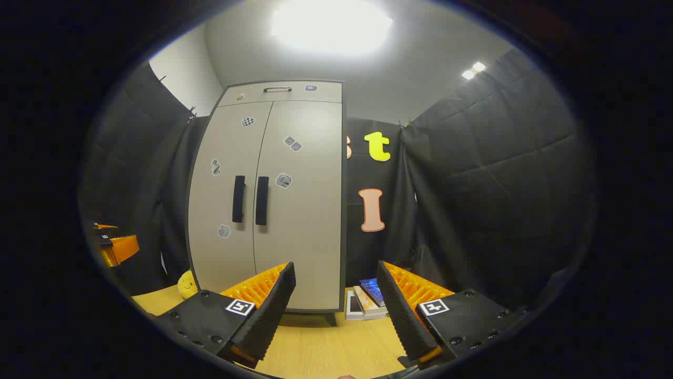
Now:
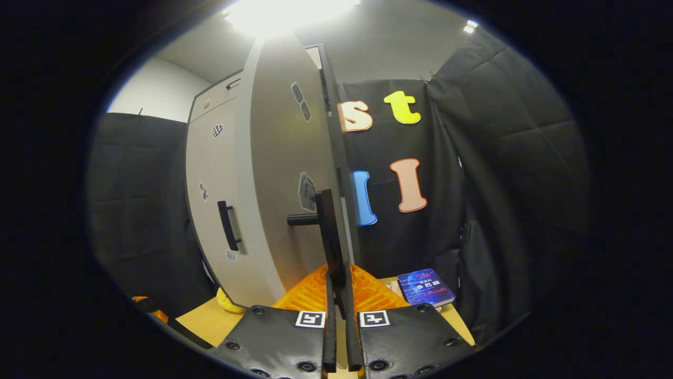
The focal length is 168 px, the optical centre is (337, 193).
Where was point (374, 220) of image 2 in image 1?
hidden
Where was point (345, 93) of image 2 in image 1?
hidden
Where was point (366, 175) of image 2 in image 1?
hidden
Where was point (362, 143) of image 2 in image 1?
hidden
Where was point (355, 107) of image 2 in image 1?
hidden
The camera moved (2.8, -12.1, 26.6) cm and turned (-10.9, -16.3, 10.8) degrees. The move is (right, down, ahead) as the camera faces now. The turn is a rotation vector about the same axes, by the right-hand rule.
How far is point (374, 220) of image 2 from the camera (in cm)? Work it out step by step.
Same point in image 1: hidden, so can't triangulate
Depth by eye: about 66.8 cm
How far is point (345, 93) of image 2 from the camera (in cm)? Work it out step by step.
Same point in image 1: hidden, so can't triangulate
Depth by eye: about 71.4 cm
